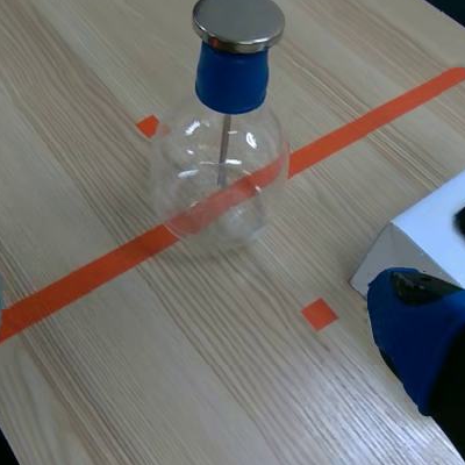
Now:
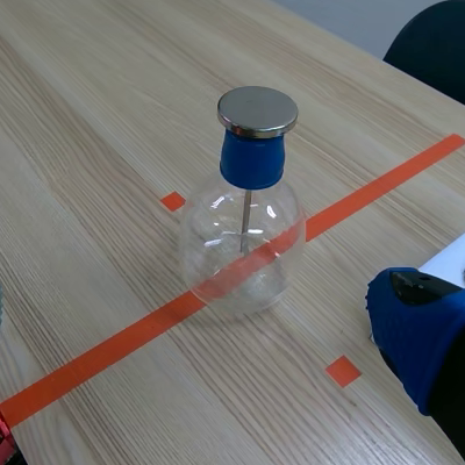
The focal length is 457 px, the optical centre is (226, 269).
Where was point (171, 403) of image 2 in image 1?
[138, 342]
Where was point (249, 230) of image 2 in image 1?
[227, 160]
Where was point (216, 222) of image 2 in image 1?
[192, 150]
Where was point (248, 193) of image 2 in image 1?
[226, 118]
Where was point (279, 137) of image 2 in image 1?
[262, 53]
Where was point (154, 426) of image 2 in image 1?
[118, 364]
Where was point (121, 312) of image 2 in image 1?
[88, 244]
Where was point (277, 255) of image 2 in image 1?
[258, 189]
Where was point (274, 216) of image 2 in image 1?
[255, 146]
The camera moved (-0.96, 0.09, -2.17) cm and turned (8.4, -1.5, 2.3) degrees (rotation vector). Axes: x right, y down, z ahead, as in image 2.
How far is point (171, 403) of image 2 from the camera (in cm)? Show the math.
Match in image 1: (138, 342)
Lens distortion: small
With the camera's turn undone = (138, 342) rotated by (-8.4, 1.5, -2.3) degrees = (152, 416)
Disparity in x = 152 - 171 = -19 px
Pixels from centre = 152 - 226 = -74 px
Depth = (focal length · move right - pixels from centre · move ahead) / disparity = (457 · (-0.96) - (-74) · (-2.17)) / (-19) = (-438.72 - 160.58) / (-19) = -599.3 / (-19) = 31.5 cm
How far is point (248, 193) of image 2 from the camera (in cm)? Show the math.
Match in image 1: (226, 118)
Lens distortion: small
With the camera's turn undone = (226, 118) rotated by (-8.4, 1.5, -2.3) degrees = (233, 189)
Disparity in x = 233 - 248 = -15 px
Pixels from centre = 233 - 226 = 7 px
Depth = (focal length · move right - pixels from centre · move ahead) / disparity = (457 · (-0.96) - 7 · (-2.17)) / (-15) = (-438.72 - (-15.19)) / (-15) = -423.53 / (-15) = 28.2 cm
